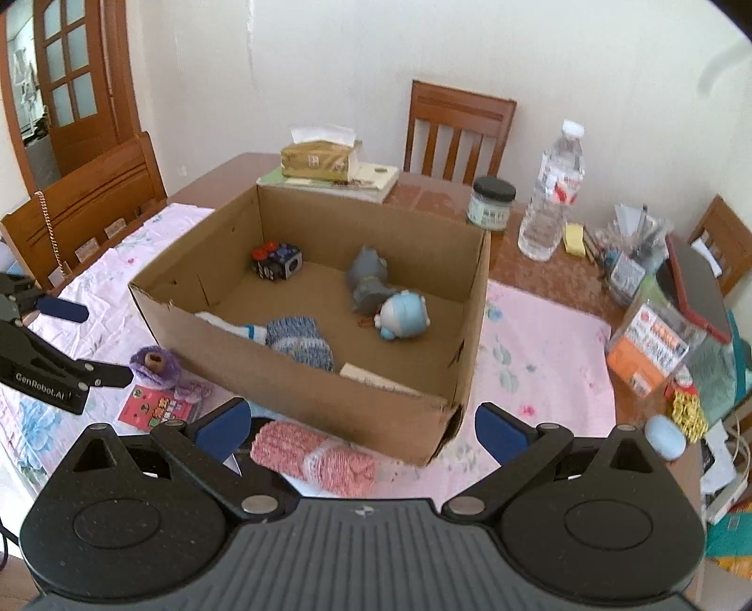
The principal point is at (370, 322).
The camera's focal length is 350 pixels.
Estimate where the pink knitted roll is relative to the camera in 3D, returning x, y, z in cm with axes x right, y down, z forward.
(-5.1, 8.5, 22.3)

